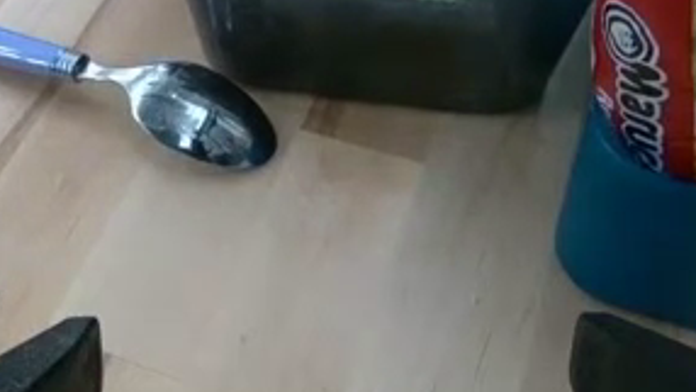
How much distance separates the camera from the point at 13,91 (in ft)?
0.89

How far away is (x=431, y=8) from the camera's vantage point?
232 millimetres

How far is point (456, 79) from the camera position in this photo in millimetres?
256

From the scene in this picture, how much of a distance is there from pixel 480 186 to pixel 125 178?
0.377 ft

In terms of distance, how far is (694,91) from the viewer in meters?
0.16

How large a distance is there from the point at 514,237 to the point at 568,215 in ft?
0.08

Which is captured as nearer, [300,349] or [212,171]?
[300,349]

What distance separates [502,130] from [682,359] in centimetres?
18.4

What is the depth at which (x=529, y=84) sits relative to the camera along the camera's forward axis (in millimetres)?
262

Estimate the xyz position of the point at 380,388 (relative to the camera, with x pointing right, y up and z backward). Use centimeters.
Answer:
(0.8, -5.3, -21.7)

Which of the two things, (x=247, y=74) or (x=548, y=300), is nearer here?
(x=548, y=300)

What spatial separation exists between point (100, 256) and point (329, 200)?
74 millimetres

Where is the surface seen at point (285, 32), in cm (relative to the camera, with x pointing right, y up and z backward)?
(-2.0, 5.1, -24.8)

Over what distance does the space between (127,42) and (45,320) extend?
115 millimetres

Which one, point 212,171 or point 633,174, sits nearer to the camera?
point 633,174

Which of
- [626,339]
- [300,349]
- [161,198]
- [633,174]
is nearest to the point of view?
[626,339]

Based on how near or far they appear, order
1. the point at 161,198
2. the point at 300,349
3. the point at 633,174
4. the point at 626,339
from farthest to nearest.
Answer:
the point at 161,198
the point at 300,349
the point at 633,174
the point at 626,339

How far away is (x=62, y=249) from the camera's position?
237 mm

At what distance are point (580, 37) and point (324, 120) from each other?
0.10 m

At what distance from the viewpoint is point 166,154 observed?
10.20 inches

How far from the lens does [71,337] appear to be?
94mm

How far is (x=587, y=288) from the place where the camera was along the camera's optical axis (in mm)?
234

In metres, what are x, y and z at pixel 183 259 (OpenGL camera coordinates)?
(-0.050, -0.019, -0.237)
